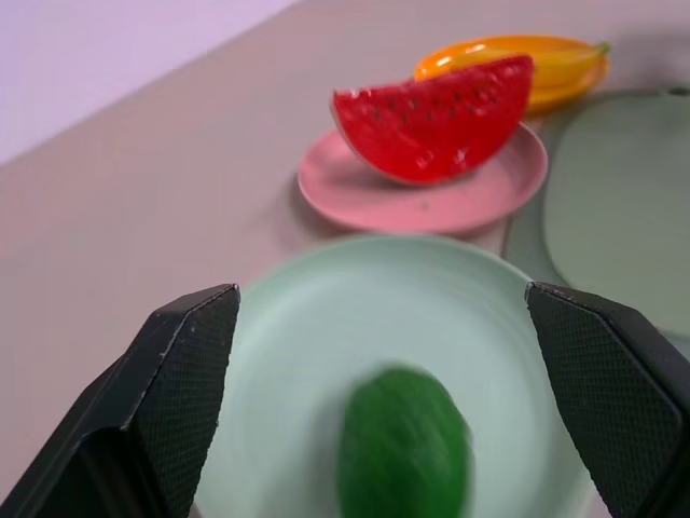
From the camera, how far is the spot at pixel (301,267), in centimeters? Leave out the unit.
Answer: 26.4
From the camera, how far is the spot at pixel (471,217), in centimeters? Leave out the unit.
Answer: 28.9
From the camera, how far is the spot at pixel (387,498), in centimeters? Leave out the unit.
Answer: 14.0
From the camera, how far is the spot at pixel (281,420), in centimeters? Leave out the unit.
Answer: 20.7
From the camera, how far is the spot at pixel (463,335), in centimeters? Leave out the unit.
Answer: 22.6
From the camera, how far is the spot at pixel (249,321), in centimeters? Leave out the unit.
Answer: 24.4
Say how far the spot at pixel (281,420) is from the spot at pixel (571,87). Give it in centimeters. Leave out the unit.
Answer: 39.0
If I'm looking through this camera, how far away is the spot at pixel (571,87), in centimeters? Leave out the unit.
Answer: 39.4
